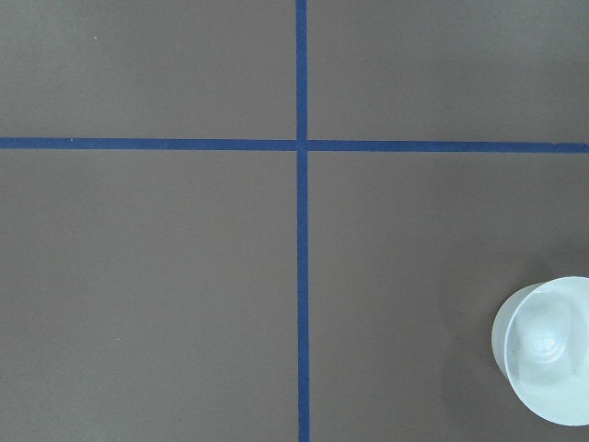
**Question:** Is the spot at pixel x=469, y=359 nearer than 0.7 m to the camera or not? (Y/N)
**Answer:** Y.

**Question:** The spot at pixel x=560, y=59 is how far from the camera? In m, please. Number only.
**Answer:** 0.398

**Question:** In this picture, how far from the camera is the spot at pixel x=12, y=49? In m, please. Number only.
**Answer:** 0.401

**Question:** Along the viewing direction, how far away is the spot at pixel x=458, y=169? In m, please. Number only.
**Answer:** 0.398

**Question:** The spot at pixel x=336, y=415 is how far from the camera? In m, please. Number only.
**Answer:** 0.396

